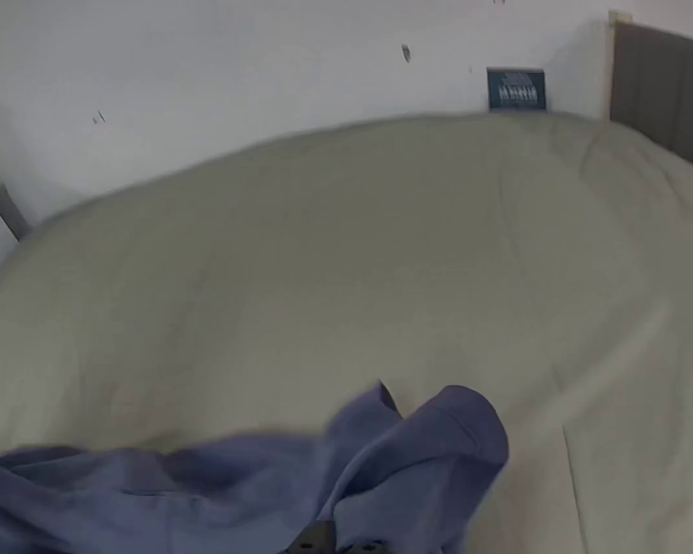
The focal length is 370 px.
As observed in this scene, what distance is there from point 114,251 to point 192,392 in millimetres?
496

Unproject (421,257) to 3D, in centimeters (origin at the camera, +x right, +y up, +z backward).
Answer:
(9.0, 2.5, -44.5)

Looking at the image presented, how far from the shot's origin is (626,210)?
45.4 centimetres

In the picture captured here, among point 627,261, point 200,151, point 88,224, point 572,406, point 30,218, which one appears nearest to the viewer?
point 572,406

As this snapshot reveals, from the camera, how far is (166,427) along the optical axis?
1.038 feet

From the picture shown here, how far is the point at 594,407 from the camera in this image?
0.834 ft

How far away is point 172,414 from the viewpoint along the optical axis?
328 mm

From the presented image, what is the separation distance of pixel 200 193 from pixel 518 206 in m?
0.65

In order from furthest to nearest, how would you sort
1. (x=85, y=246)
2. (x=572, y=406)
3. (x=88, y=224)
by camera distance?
(x=88, y=224), (x=85, y=246), (x=572, y=406)

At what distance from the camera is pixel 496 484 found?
0.741ft

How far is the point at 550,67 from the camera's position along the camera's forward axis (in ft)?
2.95

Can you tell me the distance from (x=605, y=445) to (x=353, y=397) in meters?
0.22

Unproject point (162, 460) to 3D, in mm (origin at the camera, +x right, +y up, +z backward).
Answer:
(-170, -158, -279)

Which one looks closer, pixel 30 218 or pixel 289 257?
pixel 289 257

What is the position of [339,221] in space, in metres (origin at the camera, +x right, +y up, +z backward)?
(-0.009, 0.082, -0.546)

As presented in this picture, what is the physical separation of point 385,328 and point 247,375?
14.6cm

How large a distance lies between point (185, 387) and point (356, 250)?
267 millimetres

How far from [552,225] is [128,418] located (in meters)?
0.57

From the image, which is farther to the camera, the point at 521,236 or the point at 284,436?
the point at 521,236

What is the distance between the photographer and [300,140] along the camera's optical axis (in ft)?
3.14

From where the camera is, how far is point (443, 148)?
0.72 m

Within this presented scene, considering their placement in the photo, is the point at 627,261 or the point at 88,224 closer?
the point at 627,261

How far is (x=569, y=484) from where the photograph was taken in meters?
0.21
